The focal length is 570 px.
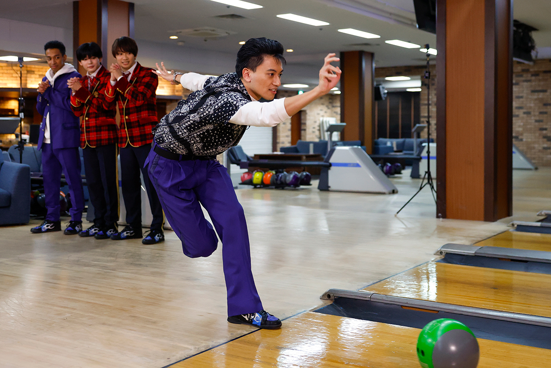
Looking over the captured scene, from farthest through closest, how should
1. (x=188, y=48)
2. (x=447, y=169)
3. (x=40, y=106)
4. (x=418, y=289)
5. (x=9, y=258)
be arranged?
(x=188, y=48), (x=447, y=169), (x=40, y=106), (x=9, y=258), (x=418, y=289)

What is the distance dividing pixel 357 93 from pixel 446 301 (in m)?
11.2

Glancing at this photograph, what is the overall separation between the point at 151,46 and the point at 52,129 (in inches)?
316

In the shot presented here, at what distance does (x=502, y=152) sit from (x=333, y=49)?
27.5ft

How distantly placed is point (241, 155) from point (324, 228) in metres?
5.94

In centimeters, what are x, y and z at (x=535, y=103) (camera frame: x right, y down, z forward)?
(727, -226, 1584)

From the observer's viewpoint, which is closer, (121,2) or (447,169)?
(447,169)

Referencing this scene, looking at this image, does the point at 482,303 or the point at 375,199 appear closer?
the point at 482,303

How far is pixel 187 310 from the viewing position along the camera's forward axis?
2699mm

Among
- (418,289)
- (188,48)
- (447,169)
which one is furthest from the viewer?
(188,48)

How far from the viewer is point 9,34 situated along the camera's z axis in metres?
9.88

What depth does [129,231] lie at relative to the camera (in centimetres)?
471

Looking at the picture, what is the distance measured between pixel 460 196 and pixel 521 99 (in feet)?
38.1

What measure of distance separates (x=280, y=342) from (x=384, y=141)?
15305 millimetres

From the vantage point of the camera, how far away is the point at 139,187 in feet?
15.1

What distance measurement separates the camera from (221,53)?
45.6 feet

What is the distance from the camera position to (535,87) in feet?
51.9

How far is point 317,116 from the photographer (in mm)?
20797

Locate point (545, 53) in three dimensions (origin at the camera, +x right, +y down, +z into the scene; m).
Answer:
(7.05, -3.40, 14.77)

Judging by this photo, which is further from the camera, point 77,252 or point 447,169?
point 447,169

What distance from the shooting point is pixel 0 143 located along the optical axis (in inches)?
524

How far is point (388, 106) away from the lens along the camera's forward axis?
65.2 feet

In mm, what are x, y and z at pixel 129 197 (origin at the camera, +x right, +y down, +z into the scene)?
(-1183, 106, 4590)
